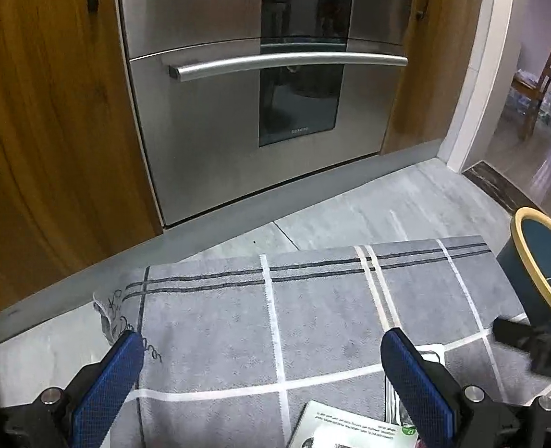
1. Where in the image do you see a rug, and how far from the camera (in millimeters)?
(312, 303), 295 millimeters
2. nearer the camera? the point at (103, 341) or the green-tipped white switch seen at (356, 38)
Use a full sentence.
I don't see any green-tipped white switch in this image.
